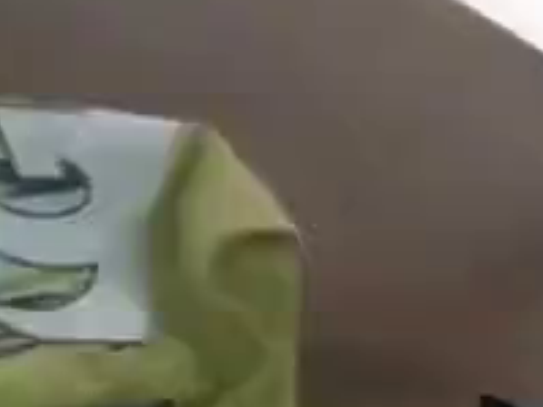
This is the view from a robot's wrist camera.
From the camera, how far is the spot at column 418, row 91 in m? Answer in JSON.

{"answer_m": 0.565}

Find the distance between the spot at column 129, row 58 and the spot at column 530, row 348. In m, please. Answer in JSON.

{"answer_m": 0.240}

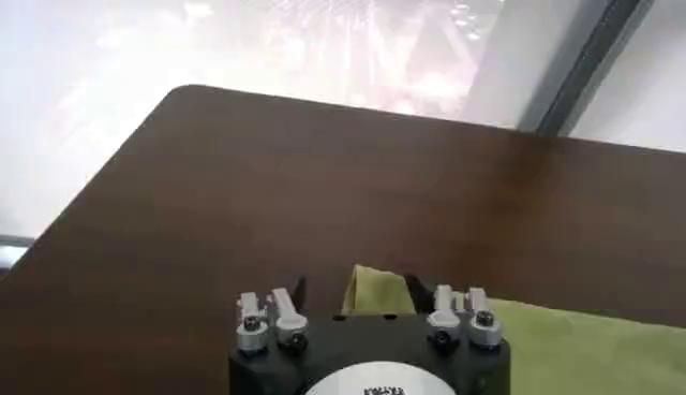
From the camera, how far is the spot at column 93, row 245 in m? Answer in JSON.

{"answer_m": 0.247}

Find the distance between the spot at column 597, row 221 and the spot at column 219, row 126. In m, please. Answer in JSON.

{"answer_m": 0.373}

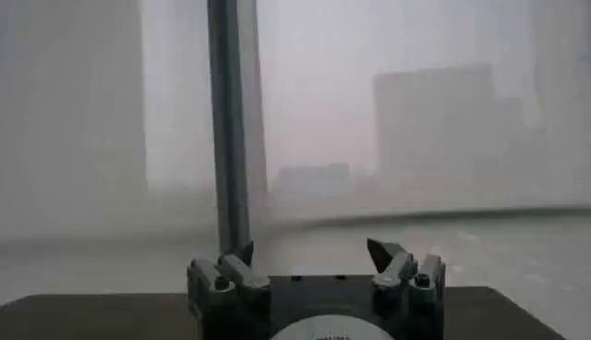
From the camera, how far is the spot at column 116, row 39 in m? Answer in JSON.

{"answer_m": 1.011}

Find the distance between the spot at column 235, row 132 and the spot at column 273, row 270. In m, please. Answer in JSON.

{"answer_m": 0.448}

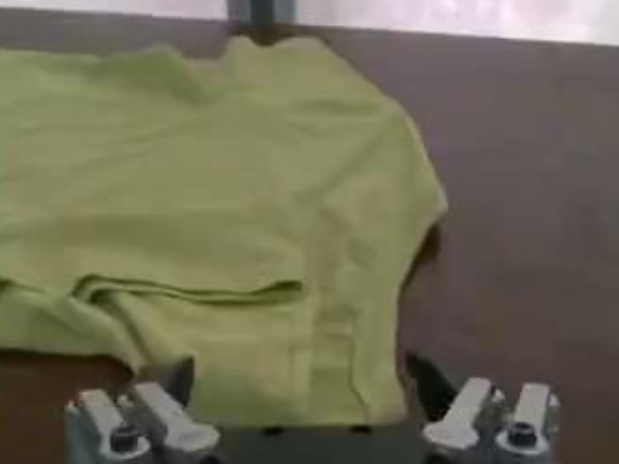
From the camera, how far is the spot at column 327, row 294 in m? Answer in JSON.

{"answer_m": 0.300}

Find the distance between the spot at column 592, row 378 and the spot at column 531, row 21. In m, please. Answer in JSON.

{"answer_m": 0.614}

